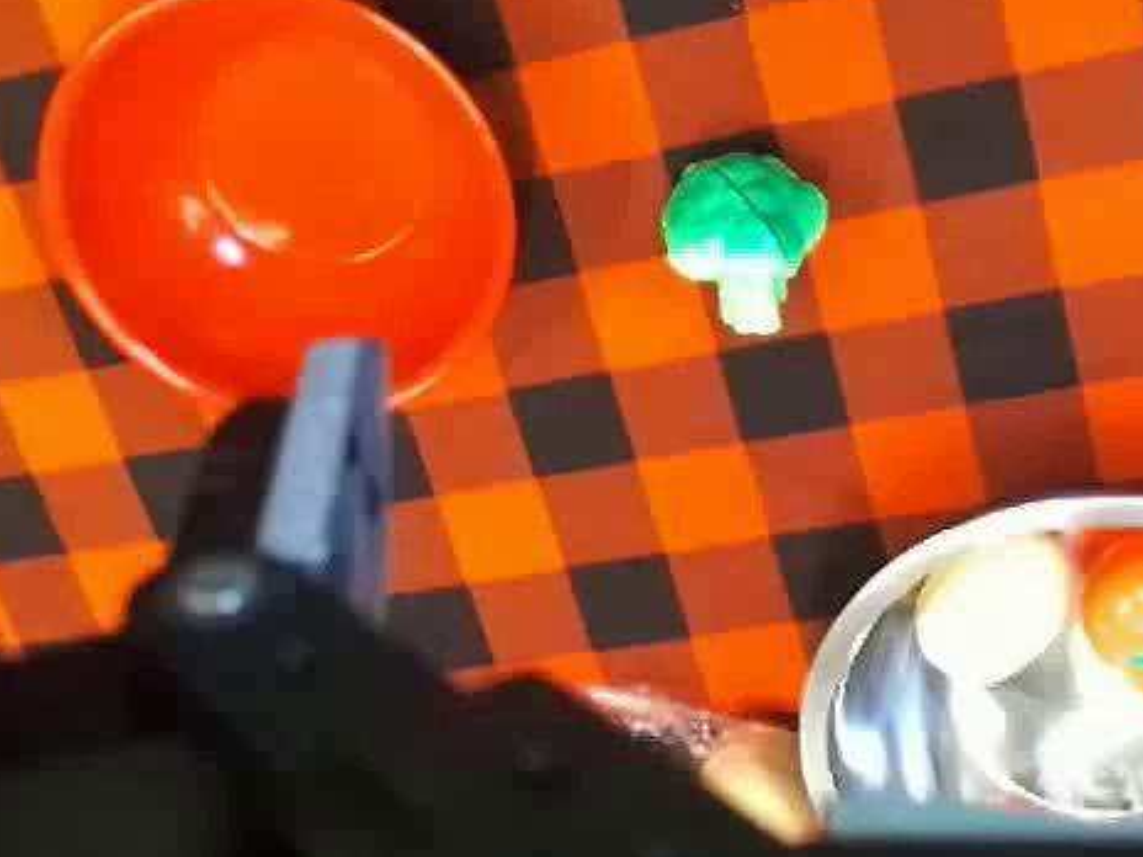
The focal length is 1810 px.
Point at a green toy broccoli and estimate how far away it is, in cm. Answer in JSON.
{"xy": [745, 208], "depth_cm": 58.5}
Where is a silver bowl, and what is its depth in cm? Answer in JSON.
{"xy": [1053, 744], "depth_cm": 68.0}
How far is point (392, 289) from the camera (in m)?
0.659
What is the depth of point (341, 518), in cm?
12.8
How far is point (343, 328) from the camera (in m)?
0.660
